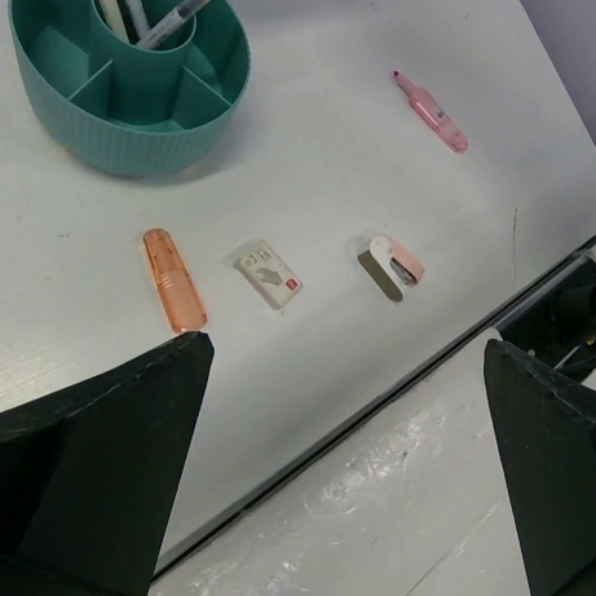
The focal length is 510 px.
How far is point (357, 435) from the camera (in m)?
0.449
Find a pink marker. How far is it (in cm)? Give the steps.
Location: (423, 104)
Opposite edges: (393, 72), (466, 148)
Apparent span = sqrt((466 - 393)^2 + (148 - 72)^2) = 105 px
Physical span: about 11.8 cm
Depth = focal length * physical span / apparent span = 510 * 11.8 / 105 = 57.3 cm
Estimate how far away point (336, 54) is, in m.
0.533
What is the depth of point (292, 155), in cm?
48.1
